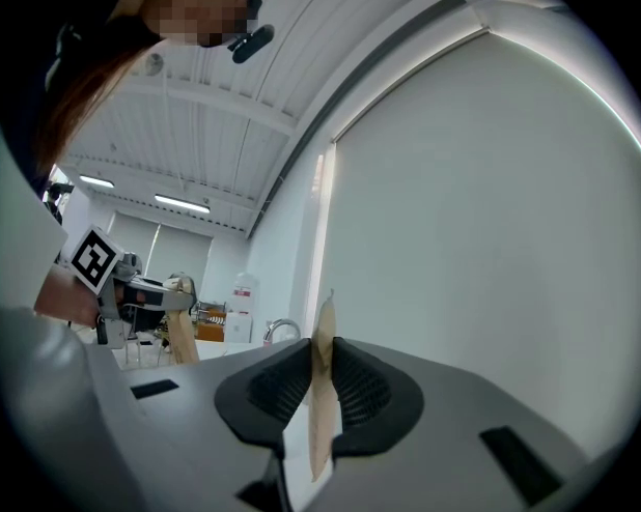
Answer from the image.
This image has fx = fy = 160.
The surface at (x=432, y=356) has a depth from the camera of 1 foot.
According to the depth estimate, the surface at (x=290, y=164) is 7 feet from the camera.
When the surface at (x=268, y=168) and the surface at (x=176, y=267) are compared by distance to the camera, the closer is the surface at (x=268, y=168).
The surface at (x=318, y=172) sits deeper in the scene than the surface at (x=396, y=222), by 2 feet.
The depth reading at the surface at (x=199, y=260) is 14 feet.
